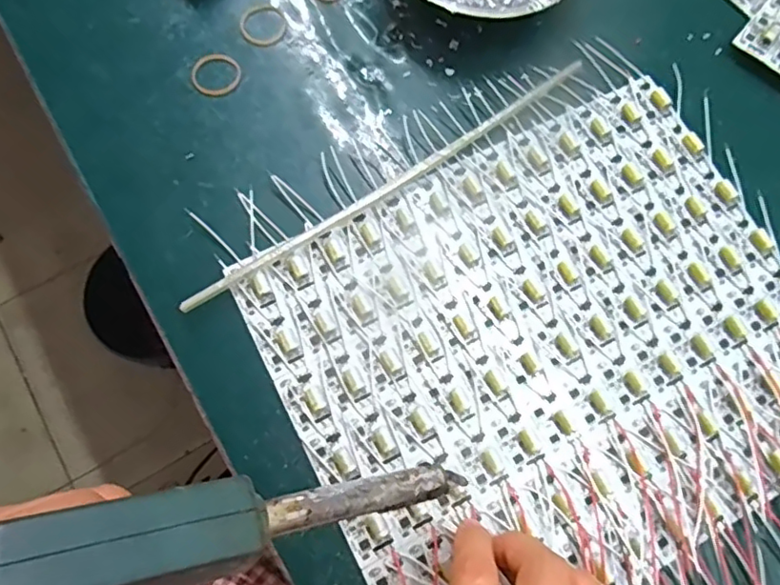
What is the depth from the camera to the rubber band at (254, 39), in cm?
37.8
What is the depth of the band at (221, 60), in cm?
36.7
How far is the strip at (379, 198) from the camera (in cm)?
34.6
